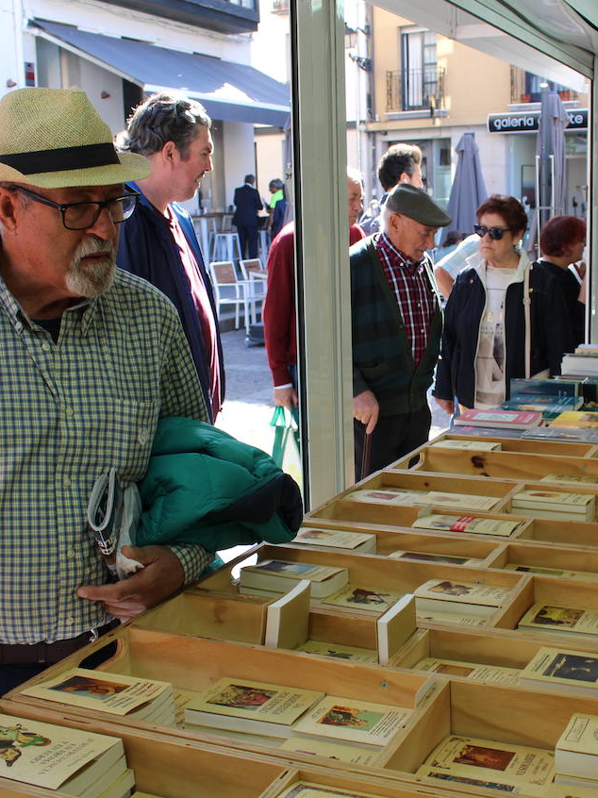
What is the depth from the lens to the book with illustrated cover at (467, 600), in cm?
193.3
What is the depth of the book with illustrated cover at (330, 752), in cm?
144.5
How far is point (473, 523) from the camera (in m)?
2.340
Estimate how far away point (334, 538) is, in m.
2.244
